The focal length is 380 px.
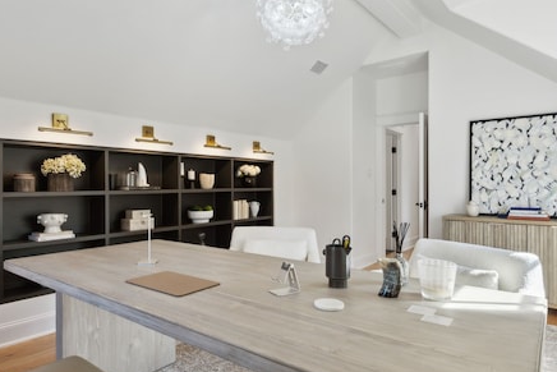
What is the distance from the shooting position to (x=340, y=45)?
4406mm

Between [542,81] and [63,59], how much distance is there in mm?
4357

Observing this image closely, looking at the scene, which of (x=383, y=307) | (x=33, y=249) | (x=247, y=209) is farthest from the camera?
(x=247, y=209)

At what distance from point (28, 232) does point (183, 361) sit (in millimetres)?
1742

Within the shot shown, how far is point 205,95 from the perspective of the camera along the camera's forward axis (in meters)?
3.85

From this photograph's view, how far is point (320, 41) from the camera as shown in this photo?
13.4 ft

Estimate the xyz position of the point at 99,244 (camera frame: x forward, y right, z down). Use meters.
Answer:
(3.37, -1.66, 0.54)

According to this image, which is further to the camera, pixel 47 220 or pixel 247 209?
pixel 247 209

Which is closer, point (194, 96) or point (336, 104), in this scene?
point (194, 96)

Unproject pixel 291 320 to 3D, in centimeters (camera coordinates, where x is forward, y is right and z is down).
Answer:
(113, 4, 40)

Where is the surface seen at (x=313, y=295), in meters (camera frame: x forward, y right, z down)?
(1.38, 0.12, 0.39)

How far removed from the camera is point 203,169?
183 inches

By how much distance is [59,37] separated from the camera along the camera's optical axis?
2524mm

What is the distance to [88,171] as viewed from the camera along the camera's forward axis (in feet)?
11.1

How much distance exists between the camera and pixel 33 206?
9.92ft

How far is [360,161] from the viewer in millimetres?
5436

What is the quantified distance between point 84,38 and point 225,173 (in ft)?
7.89

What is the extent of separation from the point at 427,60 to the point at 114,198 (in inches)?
157

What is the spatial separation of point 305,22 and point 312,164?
3164 mm

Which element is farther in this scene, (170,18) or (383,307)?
(170,18)

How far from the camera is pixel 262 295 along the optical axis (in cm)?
137

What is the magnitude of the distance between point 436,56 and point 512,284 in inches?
134

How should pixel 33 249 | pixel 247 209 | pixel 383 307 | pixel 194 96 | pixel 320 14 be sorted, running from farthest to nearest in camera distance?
pixel 247 209 > pixel 194 96 > pixel 33 249 > pixel 320 14 > pixel 383 307
